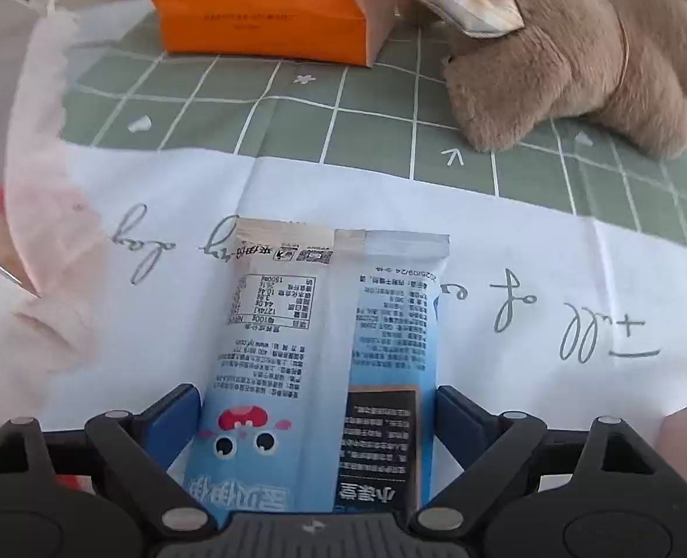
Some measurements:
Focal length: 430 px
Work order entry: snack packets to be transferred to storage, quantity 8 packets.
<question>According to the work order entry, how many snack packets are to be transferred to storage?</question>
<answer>The work order specifies that 8 packets are to be transferred.</answer>
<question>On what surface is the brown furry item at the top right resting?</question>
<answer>On green grid-patterned cloth</answer>
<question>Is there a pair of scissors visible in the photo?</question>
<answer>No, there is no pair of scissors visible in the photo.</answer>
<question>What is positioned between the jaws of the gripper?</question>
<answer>A blue and white packet</answer>
<question>Determine whether the plush toy at pixel (582, 55) or pixel (268, 352) is closer to the camera. Tell me briefly.</question>
<answer>Pixel (268, 352) is closer.</answer>
